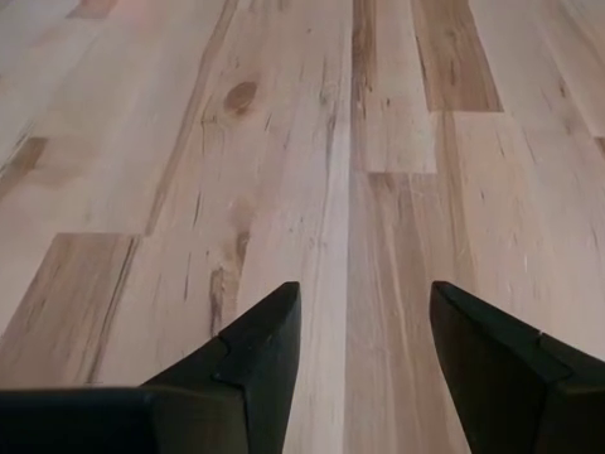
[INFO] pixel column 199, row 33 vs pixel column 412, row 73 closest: pixel column 412, row 73
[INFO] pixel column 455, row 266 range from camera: 17.1 centimetres
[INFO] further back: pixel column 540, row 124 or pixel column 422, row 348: pixel column 540, row 124
